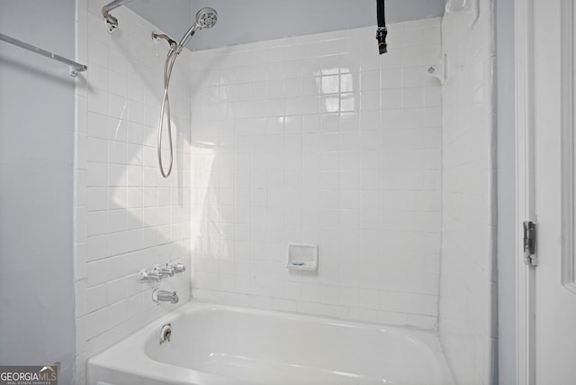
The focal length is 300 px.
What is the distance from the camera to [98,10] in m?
1.31

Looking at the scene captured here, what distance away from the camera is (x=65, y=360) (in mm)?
1170

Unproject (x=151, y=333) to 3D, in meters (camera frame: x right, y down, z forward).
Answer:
(-0.69, 0.71, 1.50)

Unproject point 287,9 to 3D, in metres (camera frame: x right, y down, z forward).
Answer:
(0.00, -1.11, 1.79)

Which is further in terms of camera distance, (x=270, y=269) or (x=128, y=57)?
(x=270, y=269)

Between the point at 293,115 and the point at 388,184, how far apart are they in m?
0.67

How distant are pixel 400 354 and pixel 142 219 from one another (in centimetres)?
151

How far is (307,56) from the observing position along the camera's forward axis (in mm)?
1740

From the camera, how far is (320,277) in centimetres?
173

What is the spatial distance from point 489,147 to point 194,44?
184cm

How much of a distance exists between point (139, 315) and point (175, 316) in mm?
223

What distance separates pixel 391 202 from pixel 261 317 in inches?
39.9

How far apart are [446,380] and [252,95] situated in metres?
1.74

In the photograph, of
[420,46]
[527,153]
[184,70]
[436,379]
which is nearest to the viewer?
[527,153]

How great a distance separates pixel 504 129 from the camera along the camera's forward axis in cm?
82

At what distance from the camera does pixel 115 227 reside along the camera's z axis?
1394mm

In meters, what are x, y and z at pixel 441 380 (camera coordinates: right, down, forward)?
(0.64, 0.78, 1.23)

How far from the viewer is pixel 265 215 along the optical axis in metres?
1.82

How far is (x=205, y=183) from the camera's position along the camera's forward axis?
6.31 ft

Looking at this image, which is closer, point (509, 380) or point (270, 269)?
point (509, 380)

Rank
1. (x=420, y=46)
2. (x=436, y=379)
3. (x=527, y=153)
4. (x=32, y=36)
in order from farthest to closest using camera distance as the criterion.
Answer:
(x=420, y=46)
(x=436, y=379)
(x=32, y=36)
(x=527, y=153)

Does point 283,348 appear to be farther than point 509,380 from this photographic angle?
Yes

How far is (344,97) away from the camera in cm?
167
